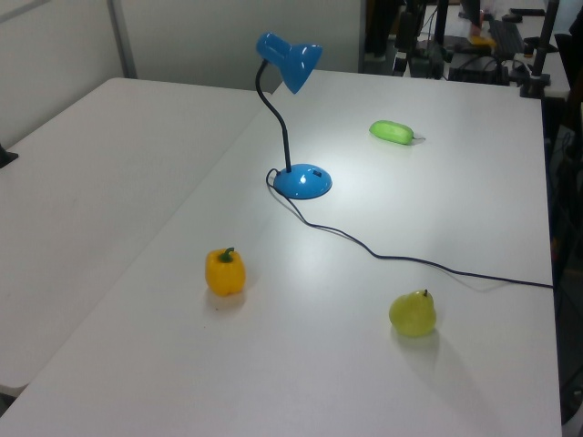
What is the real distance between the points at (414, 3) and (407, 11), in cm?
1.8
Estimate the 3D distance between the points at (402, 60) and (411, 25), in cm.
6.6
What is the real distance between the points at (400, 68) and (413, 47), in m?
0.100
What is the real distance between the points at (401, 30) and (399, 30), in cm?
0.3
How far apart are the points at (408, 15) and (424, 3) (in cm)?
4.3
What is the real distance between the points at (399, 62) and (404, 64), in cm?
1.2
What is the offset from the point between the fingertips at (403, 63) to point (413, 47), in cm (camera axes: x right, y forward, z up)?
2.4, 2.2, 3.6
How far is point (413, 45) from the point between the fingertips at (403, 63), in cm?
5.0
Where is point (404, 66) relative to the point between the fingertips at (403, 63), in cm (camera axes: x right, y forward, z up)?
-0.8, -4.6, -1.9
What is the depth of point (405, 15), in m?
0.930
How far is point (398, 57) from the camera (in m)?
0.980
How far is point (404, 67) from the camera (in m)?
0.992
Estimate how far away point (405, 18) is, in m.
0.931
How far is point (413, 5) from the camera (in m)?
0.945
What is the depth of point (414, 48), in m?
1.060
